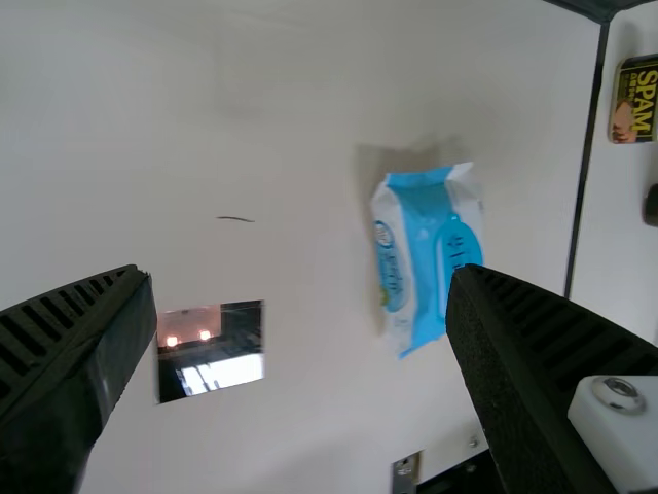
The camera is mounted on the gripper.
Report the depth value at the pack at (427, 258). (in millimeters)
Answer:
269 millimeters
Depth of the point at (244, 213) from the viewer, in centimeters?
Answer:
26 centimeters
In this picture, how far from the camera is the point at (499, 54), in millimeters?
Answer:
348 millimeters
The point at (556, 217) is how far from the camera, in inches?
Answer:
17 inches
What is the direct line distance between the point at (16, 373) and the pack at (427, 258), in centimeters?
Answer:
23 centimeters
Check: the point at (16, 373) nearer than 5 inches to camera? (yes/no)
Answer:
yes
